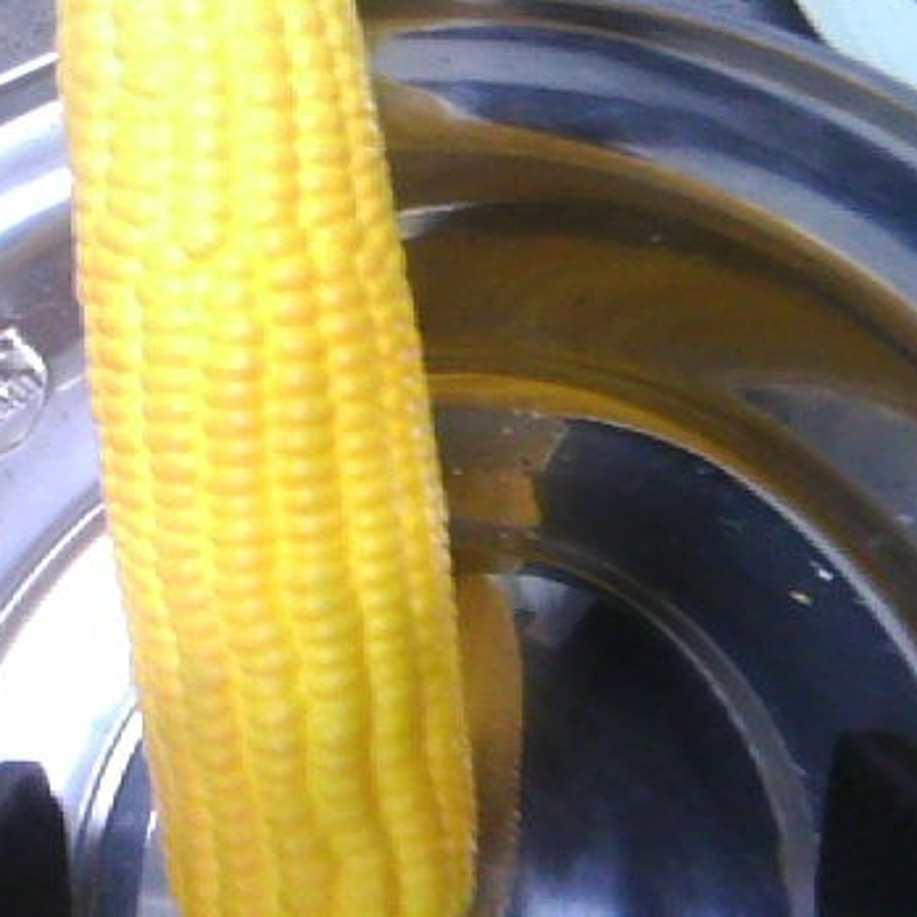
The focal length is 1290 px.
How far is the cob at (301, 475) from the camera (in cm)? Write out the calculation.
True size ≈ 4.3 cm
Edges: (109, 504), (432, 457)
Size in pixels = √((432 − 109)² + (504 − 457)²) = 326 px
Distance from the camera = focal length × true size / size in pixels = 1290 × 4.3 / 326 = 17.0 cm
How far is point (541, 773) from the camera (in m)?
0.226
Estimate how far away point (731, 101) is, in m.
0.180
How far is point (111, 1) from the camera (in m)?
0.162
